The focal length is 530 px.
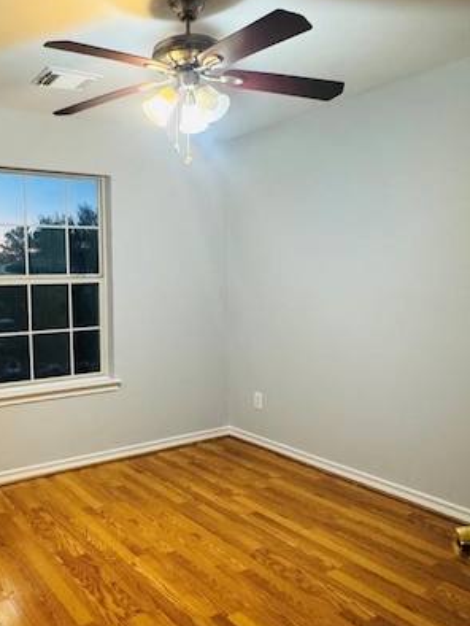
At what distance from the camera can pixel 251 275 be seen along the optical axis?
4.23 meters

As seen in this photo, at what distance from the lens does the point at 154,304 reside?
399 centimetres

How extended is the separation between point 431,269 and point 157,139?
204cm

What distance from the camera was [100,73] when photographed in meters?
2.71

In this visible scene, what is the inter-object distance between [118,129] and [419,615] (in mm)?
3252

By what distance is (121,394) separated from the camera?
3832 mm

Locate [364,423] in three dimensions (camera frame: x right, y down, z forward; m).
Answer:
(0.78, 0.71, 3.57)

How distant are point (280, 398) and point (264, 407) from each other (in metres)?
0.19

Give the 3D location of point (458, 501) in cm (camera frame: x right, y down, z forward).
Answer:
(118, 104, 315)

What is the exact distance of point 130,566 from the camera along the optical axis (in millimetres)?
2401

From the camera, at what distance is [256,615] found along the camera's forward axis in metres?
2.13

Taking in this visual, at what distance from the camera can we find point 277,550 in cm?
267

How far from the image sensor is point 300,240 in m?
3.89

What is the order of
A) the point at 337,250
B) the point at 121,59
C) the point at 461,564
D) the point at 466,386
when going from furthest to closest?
the point at 337,250
the point at 466,386
the point at 461,564
the point at 121,59

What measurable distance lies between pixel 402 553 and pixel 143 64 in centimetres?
251

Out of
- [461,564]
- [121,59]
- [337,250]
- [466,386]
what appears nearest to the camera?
[121,59]

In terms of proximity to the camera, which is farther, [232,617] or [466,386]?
[466,386]

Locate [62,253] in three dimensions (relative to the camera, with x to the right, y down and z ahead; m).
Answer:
(-1.24, -0.42, 3.60)

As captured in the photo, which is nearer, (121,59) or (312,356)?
(121,59)

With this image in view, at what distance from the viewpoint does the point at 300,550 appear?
2.69 metres

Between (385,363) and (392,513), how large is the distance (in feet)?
2.89

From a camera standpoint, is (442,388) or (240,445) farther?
(240,445)

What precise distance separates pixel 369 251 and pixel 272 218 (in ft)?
2.75
